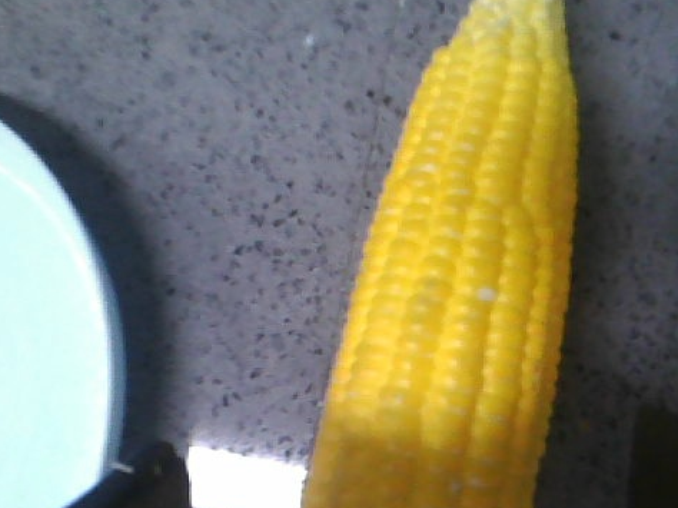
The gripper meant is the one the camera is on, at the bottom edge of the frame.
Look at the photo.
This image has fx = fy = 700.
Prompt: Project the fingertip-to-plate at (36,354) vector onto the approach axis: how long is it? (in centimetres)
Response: 8.0cm

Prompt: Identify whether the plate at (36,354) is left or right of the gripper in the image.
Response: Left

